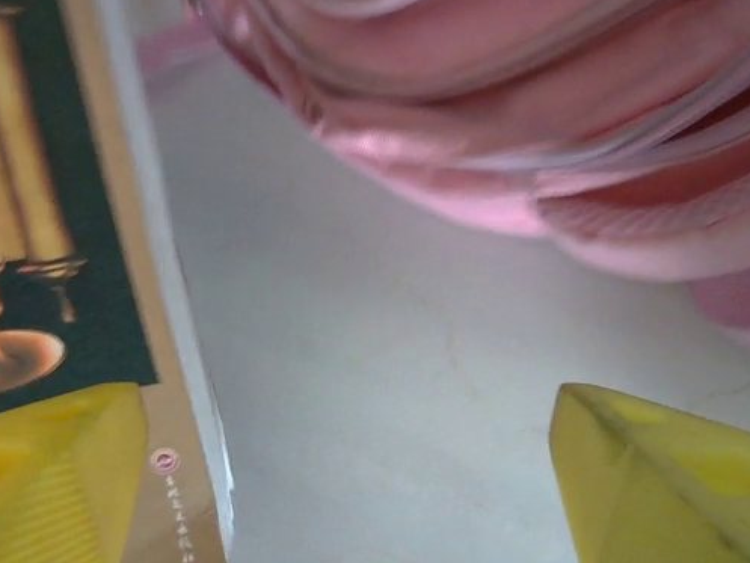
Relative to the gripper's current aim, how far over and up or down is the bag @ <557, 36>? Give it in m.
Answer:
It needs 0.057 m right and 0.040 m up.
I need the approach-axis distance from the fingertips to the bag @ <557, 36>. Give it in m.
Answer:
Around 0.096 m to go.
